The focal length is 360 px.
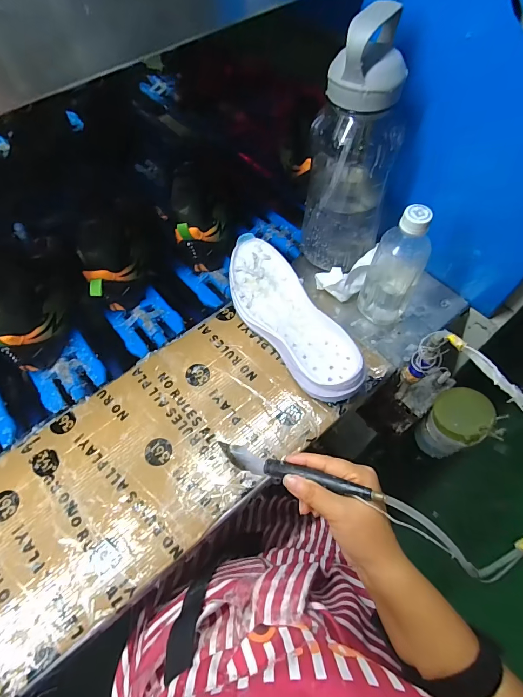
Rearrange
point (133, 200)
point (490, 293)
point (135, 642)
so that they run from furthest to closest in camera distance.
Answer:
point (133, 200) → point (490, 293) → point (135, 642)

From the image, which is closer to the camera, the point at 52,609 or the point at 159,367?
the point at 52,609

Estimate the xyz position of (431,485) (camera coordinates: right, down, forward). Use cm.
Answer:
(59.0, 47.4, 124.9)

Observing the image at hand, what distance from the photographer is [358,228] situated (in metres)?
0.53

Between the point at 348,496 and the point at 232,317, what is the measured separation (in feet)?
1.02

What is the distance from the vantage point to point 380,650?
36.3cm

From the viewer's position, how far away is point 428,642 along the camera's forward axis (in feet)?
0.94

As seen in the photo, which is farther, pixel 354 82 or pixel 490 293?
pixel 490 293

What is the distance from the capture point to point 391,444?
3.954 feet

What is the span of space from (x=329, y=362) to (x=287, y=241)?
0.964 ft

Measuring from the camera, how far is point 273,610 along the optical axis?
0.35 m

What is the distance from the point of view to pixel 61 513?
415 mm

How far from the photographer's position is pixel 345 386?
0.43 meters

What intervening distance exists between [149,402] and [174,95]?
823mm

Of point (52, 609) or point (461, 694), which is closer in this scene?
point (461, 694)

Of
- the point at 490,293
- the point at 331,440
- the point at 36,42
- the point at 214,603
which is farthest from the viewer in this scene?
the point at 331,440

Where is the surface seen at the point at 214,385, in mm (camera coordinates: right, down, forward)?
(-64, 50, 489)

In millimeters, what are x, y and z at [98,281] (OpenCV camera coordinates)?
(-232, -96, 513)

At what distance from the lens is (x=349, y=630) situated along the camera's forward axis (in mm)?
362

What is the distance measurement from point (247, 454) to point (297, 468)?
0.170 ft

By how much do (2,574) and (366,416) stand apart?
57.1 centimetres

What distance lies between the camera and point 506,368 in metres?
1.76

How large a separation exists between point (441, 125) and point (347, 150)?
11.2cm
